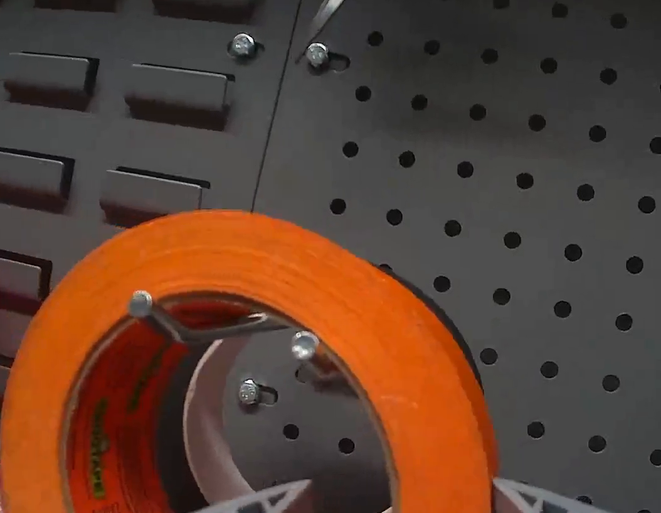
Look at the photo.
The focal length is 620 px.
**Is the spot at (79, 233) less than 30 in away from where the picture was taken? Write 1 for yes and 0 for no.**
1

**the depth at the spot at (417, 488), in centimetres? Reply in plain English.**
The camera sees the spot at (417, 488) at a depth of 11.1 cm.

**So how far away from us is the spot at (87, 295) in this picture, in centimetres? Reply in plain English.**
From where the picture was taken, the spot at (87, 295) is about 13.3 cm away.

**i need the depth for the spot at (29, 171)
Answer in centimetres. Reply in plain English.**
In camera coordinates, the spot at (29, 171) has a depth of 30.4 cm.

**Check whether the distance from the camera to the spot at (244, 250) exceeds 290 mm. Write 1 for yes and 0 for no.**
0

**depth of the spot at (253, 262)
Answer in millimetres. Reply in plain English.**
From where the picture was taken, the spot at (253, 262) is about 124 mm away.

